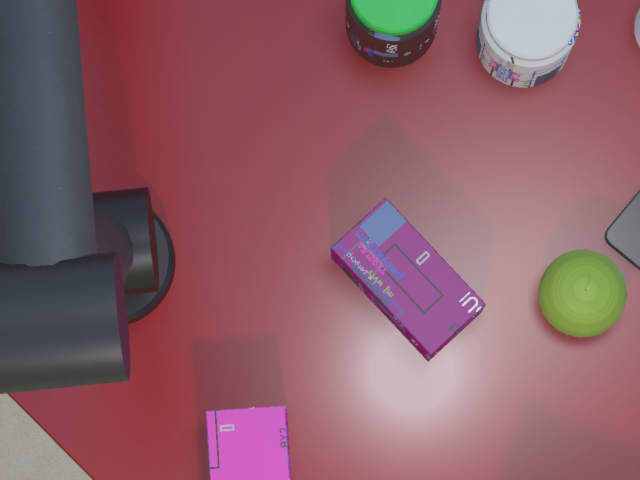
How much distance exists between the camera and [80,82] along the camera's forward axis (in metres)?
1.780

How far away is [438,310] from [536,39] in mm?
242

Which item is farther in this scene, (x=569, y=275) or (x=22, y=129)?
(x=569, y=275)

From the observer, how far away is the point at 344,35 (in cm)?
226.6

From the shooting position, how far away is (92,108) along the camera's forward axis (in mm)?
2260

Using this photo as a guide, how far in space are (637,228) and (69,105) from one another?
661mm

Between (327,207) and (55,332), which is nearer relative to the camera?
(55,332)

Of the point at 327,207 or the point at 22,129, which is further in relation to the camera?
the point at 327,207

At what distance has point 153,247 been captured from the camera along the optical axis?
2108 millimetres

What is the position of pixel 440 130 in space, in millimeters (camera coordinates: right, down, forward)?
(106, -96, 2255)

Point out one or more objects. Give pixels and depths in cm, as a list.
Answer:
- box [407,279]: 216.1 cm

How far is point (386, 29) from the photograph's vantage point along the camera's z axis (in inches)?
83.32

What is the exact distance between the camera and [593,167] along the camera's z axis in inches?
88.55

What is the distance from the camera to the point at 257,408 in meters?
2.148

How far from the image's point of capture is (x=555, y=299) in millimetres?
2175

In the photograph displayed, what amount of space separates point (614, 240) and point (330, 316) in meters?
0.257

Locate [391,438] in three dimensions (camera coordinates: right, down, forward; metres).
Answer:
(0.062, 0.172, 2.223)

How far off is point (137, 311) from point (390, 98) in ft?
0.961
